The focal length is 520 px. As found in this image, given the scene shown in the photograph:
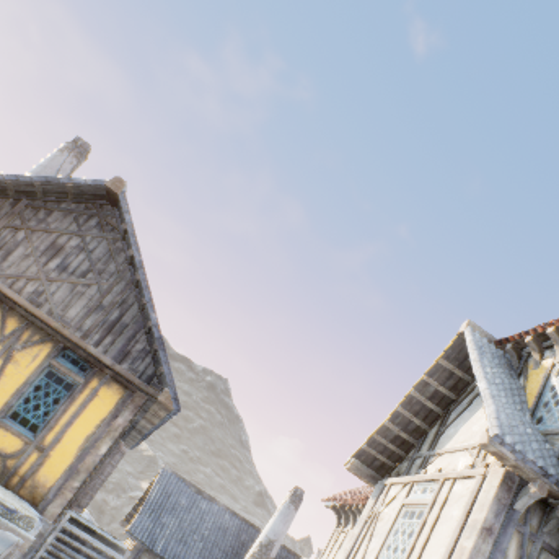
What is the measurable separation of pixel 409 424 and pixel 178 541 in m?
13.8

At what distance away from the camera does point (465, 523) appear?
656 cm

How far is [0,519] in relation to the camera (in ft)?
20.8

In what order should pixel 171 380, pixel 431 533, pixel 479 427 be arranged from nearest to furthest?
pixel 431 533, pixel 479 427, pixel 171 380

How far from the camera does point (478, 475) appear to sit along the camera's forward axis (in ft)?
23.1

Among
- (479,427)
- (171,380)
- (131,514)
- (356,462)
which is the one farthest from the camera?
(131,514)

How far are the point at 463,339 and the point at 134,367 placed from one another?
21.2ft

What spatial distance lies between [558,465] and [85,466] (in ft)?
26.7

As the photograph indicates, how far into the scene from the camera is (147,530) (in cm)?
1921

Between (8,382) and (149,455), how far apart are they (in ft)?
239

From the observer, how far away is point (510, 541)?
623 cm

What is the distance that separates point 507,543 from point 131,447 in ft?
55.8

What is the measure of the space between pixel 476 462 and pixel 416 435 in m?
2.53

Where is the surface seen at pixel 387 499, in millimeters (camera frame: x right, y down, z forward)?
(2043, 4196, 9262)

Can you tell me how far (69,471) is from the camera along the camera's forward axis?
942 centimetres

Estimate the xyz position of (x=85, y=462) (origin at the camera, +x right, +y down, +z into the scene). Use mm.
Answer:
(-3709, 3538, 9634)

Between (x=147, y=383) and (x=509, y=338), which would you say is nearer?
(x=509, y=338)

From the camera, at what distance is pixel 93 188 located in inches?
427

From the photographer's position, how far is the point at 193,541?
19998mm

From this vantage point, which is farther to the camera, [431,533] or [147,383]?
[147,383]

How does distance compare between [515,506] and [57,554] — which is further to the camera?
[57,554]

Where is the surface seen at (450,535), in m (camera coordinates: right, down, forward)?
(2.39, 3.57, 6.69)

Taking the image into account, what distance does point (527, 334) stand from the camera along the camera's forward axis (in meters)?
8.98
